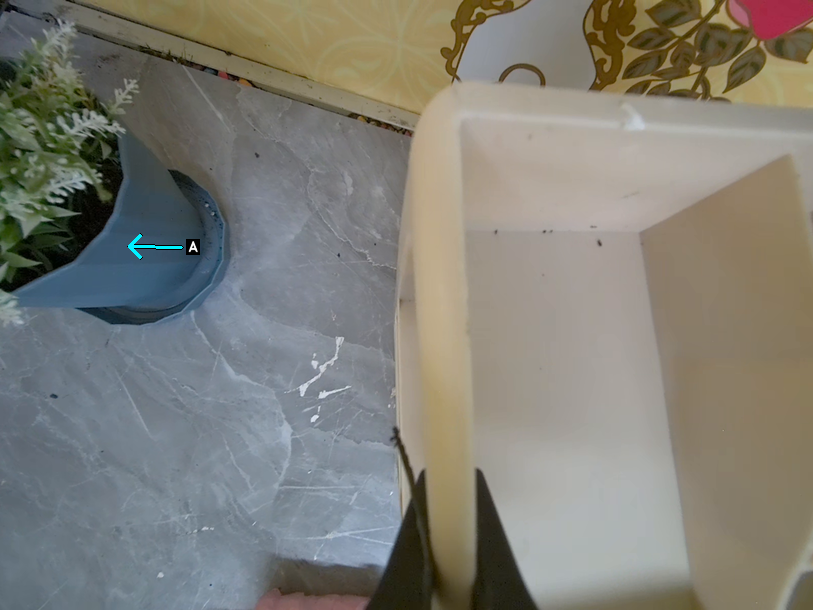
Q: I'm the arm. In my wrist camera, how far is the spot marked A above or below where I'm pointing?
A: up: 1.7 cm
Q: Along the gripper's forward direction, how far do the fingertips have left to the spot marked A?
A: around 14.2 cm
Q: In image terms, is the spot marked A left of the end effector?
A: yes
